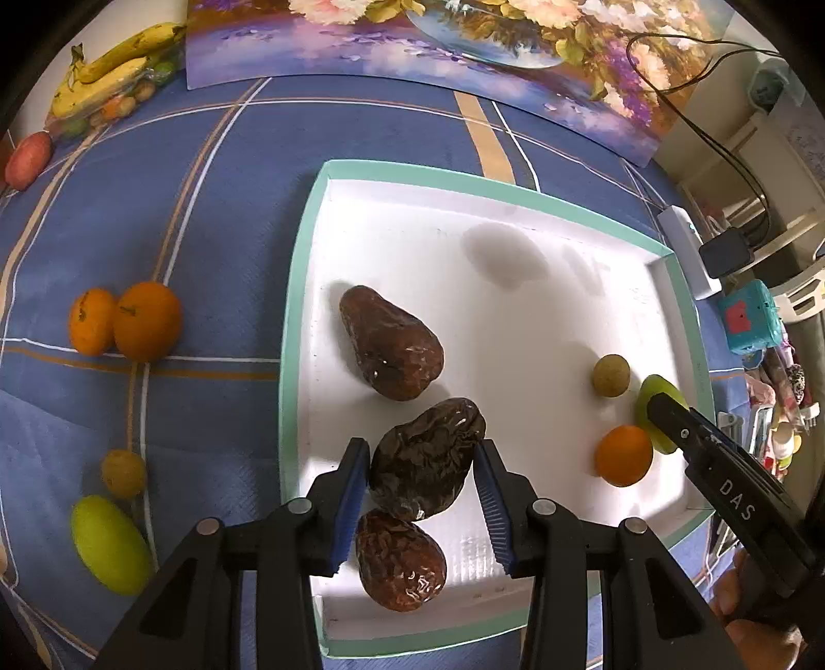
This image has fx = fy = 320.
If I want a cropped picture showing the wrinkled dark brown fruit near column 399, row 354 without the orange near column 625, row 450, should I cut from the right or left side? right
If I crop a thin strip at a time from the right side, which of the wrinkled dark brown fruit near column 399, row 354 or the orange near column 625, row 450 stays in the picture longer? the wrinkled dark brown fruit
